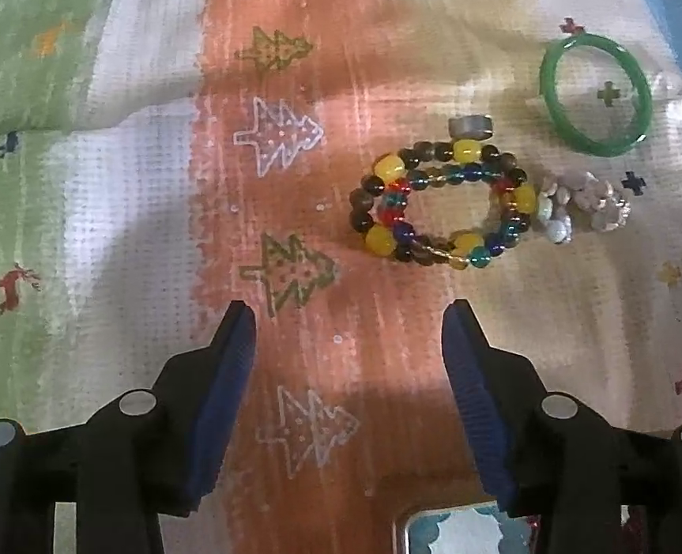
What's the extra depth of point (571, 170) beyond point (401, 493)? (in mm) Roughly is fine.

40

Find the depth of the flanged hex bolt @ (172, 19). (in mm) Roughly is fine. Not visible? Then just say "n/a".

n/a

